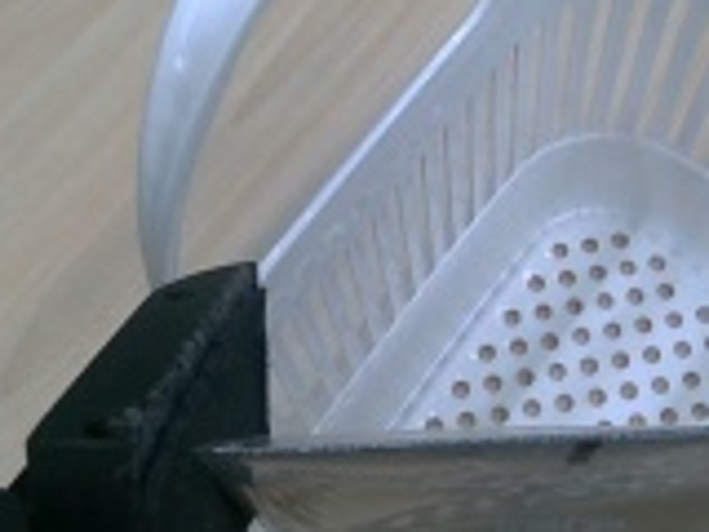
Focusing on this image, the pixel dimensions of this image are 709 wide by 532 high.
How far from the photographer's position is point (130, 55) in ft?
1.007

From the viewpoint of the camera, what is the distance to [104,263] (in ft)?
0.909

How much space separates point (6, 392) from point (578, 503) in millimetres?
220

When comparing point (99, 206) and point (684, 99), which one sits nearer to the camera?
point (684, 99)

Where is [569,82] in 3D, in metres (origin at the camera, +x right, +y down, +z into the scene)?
(0.050, -0.042, 0.218)

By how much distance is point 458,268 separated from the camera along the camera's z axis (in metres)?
0.238

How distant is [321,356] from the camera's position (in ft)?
0.652

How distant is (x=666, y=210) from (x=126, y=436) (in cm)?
21.1

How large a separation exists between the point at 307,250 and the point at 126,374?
0.285 feet

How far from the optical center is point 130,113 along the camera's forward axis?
0.298 m

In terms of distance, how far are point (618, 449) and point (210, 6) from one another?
7.4 centimetres

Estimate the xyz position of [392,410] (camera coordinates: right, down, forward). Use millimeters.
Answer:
(10, 36, 243)

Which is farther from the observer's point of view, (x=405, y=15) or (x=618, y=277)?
(x=405, y=15)

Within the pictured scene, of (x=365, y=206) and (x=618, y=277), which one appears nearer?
(x=365, y=206)

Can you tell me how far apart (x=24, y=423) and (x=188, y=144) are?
0.164 metres

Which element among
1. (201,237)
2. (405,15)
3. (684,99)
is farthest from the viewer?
(405,15)

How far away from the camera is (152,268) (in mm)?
119

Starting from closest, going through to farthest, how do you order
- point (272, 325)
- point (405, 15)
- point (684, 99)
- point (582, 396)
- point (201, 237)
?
point (272, 325)
point (684, 99)
point (582, 396)
point (201, 237)
point (405, 15)

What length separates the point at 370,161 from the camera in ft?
0.550

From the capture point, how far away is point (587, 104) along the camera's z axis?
22.7 centimetres

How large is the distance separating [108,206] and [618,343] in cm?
14.9

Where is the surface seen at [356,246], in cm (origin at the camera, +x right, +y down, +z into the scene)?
(0.1, -0.4, 18.2)

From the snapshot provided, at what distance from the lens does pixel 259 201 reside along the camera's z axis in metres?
0.283
